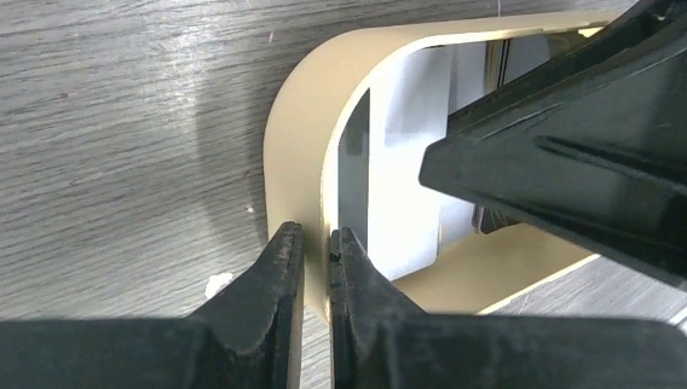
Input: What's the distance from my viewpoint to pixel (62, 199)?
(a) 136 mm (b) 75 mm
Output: (a)
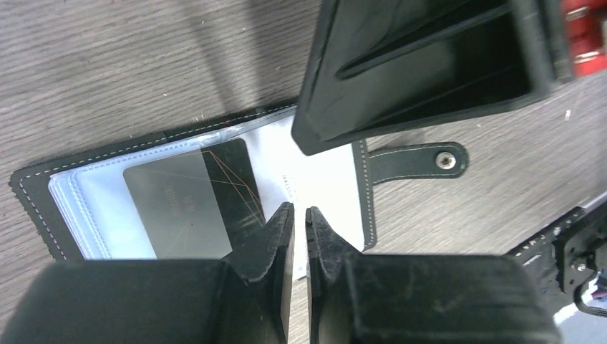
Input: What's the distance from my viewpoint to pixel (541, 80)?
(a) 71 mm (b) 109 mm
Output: (a)
